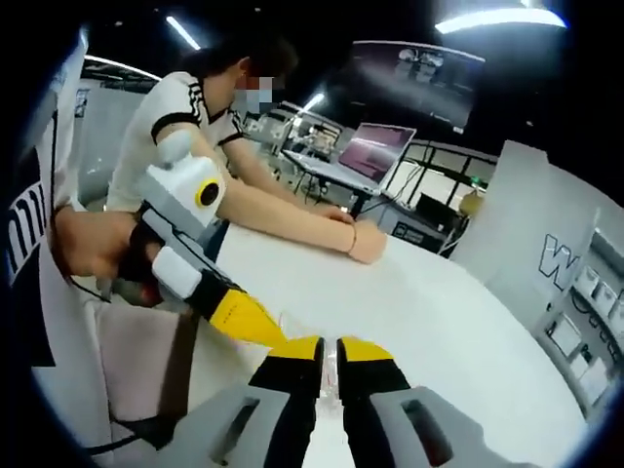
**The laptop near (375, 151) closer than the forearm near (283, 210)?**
no

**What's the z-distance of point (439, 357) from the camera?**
23.6 centimeters

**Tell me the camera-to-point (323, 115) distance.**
440.4 centimeters

